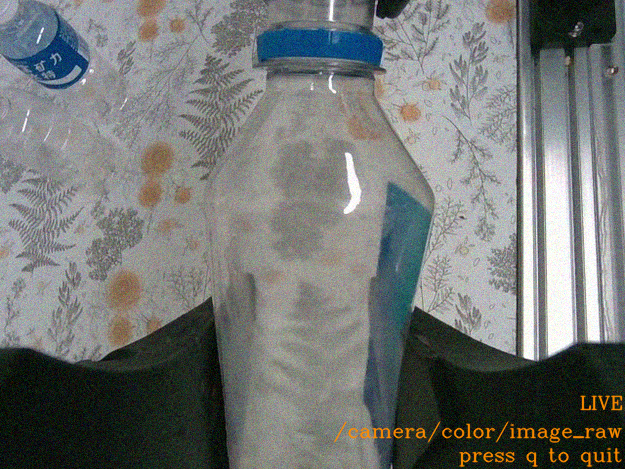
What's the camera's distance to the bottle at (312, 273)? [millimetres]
Approximately 79 millimeters

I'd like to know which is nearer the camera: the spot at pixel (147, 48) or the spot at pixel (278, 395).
The spot at pixel (278, 395)

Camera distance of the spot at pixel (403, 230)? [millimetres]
Approximately 84 millimeters

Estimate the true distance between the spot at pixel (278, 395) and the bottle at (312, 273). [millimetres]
Approximately 31 millimeters

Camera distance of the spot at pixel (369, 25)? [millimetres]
Approximately 86 millimeters

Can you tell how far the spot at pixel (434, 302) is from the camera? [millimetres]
Approximately 339 millimeters

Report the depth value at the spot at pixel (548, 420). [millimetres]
Approximately 38 millimeters

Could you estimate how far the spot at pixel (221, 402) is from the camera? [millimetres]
Approximately 94 millimeters

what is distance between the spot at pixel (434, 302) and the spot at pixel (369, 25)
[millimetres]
Approximately 291 millimeters

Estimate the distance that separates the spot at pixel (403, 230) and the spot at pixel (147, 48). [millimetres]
Approximately 496 millimeters

